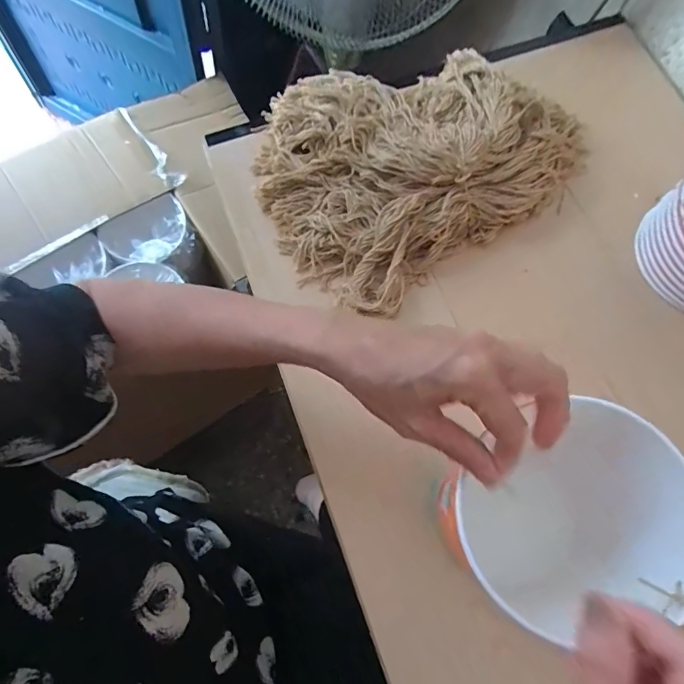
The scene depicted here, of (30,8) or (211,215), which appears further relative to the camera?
(30,8)

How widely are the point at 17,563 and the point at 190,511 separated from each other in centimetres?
31.6

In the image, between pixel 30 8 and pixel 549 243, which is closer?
pixel 549 243

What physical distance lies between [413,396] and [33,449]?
233 mm

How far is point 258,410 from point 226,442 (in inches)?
4.54

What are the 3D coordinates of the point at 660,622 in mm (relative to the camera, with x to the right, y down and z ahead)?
(148, 132, 211)

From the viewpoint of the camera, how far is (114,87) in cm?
126.3

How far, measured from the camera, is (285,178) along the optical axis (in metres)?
0.524

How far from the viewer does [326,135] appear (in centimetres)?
53.4

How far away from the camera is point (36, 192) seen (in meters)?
0.887

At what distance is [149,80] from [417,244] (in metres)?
1.010

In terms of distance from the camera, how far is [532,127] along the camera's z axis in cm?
54.1

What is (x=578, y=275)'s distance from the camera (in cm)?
56.4

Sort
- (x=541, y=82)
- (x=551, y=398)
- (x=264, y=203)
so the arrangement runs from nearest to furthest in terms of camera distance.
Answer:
(x=551, y=398) → (x=264, y=203) → (x=541, y=82)

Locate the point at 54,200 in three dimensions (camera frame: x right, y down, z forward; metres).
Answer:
(-0.600, -0.290, 0.897)

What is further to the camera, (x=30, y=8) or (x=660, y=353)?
(x=30, y=8)

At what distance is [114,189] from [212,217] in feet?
0.769

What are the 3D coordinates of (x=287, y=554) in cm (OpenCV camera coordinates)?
(-7.5, 29.0, 57.6)

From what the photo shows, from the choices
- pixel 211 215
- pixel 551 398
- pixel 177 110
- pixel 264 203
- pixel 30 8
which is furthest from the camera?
pixel 30 8

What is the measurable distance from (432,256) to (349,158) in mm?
147

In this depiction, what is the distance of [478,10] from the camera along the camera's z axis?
35.30 inches

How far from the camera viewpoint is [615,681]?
7.96 inches

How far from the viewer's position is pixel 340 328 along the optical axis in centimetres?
28.7
